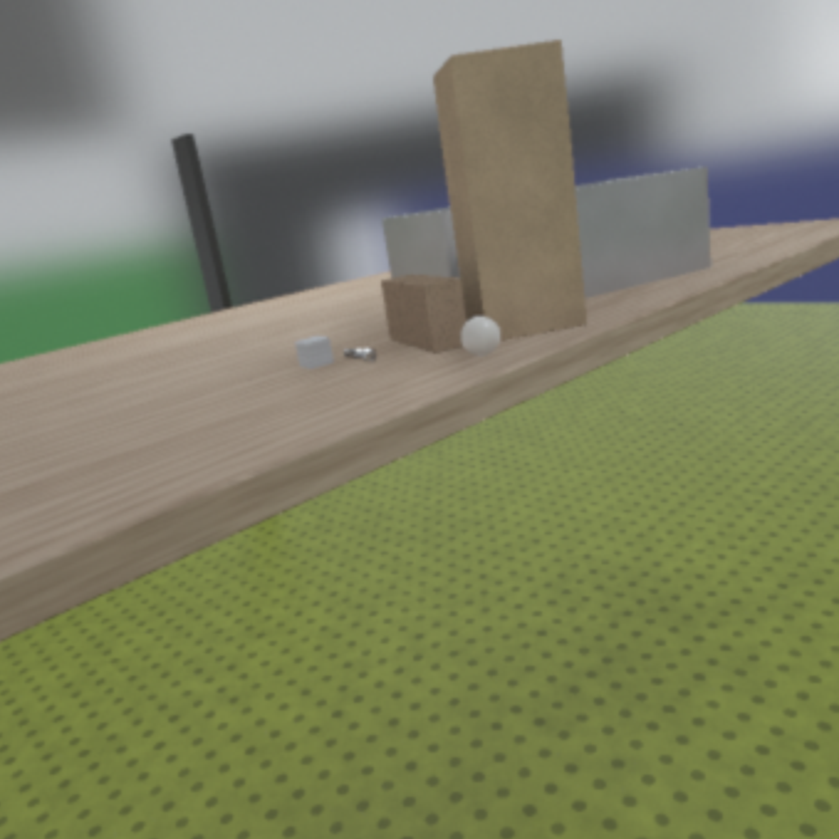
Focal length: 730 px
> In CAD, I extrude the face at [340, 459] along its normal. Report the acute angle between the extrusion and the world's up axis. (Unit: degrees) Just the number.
90
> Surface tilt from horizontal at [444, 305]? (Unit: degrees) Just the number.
90
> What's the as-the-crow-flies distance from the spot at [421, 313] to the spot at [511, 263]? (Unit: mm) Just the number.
86
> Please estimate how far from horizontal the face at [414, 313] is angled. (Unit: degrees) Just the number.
90
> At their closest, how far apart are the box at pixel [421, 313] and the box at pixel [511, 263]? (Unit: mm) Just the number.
15
